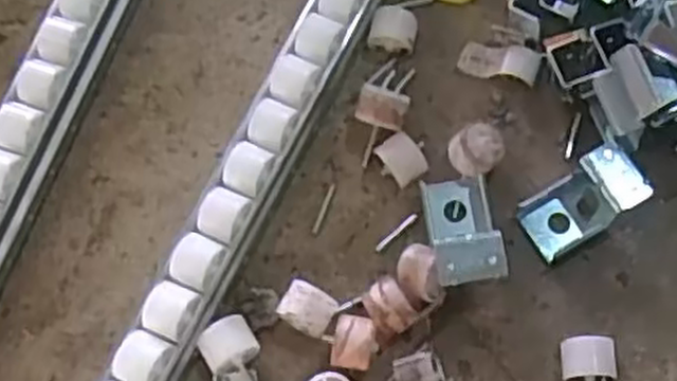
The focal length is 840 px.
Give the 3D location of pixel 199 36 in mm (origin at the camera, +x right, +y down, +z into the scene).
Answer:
(-105, -117, 661)

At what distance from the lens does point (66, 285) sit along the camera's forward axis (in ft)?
1.993

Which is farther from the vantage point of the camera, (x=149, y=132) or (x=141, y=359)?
(x=149, y=132)

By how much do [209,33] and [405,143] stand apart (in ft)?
0.601

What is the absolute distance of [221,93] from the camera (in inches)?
25.43

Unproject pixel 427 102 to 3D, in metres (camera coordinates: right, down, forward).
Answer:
(0.066, -0.065, 0.620)

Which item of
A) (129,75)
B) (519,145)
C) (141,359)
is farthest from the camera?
(129,75)

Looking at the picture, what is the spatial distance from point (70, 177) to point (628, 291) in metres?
0.406

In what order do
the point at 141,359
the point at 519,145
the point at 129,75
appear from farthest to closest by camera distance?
1. the point at 129,75
2. the point at 519,145
3. the point at 141,359

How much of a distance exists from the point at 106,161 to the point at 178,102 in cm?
6.8

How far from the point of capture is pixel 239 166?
0.576m

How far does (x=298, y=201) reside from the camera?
60.7 centimetres

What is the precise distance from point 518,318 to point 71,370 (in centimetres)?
30.5

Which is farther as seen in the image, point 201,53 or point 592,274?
point 201,53

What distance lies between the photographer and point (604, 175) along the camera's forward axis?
543 millimetres

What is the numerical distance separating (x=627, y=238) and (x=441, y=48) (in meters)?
0.197

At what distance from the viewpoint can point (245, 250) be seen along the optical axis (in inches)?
23.02

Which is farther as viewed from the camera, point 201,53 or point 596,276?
point 201,53

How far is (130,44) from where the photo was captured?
0.665 metres

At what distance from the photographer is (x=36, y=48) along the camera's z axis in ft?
2.078

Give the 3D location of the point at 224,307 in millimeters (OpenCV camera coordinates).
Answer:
(-78, 81, 588)

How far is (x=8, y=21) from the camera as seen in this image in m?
0.693

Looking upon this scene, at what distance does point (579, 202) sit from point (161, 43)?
0.336 metres
